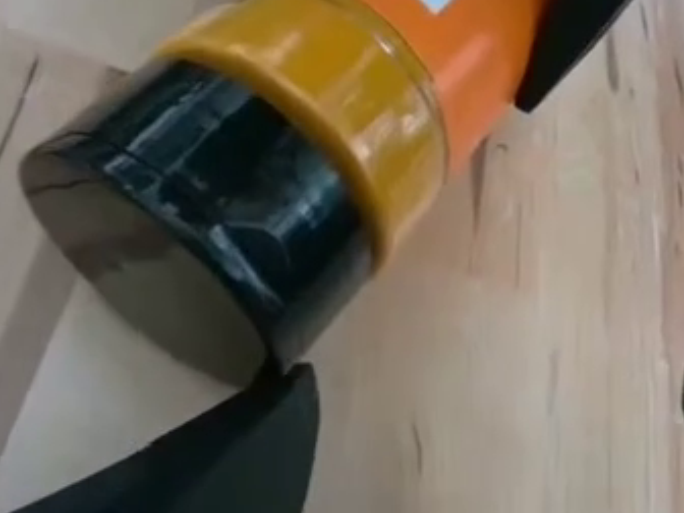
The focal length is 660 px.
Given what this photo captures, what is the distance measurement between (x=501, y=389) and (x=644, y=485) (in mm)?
36

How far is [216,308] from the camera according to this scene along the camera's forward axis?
87 mm

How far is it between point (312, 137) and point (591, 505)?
0.090m

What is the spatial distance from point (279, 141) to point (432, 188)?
28mm

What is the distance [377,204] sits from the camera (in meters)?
0.090

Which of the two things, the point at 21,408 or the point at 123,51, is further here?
the point at 123,51

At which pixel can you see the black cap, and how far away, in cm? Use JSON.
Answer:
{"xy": [178, 208], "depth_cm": 8.0}

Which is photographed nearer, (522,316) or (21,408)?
(21,408)

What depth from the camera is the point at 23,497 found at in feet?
0.333

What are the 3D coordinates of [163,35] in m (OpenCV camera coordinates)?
(-0.036, -0.045, 0.142)

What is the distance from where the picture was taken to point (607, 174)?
0.160 m

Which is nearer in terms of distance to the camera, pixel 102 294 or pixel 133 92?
pixel 133 92

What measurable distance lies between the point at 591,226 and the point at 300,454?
90mm

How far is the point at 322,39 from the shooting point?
9.0cm

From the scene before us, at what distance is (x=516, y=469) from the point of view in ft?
0.399

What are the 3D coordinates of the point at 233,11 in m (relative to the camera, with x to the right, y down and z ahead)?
(-0.015, -0.034, 0.095)

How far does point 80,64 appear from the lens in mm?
134

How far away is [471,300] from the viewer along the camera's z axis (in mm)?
135
